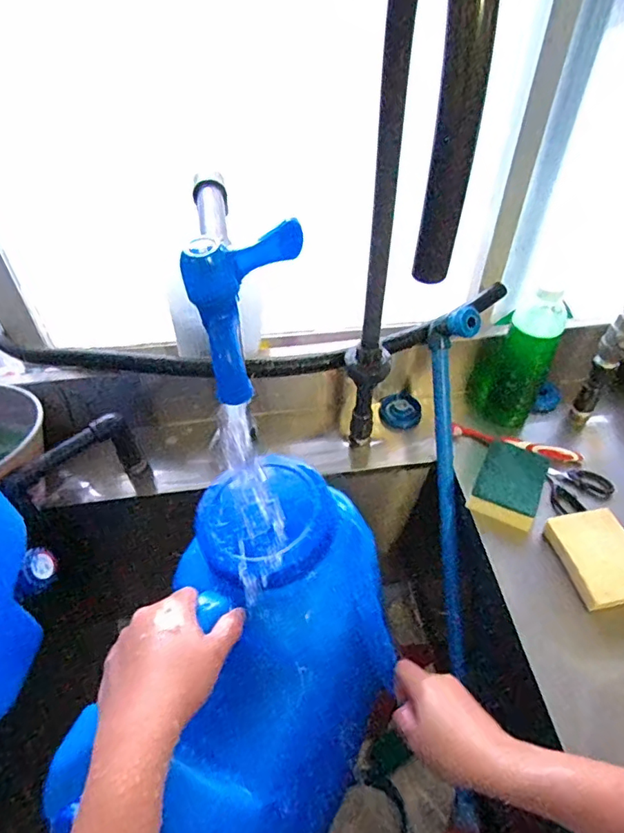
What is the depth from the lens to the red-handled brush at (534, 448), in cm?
66.4
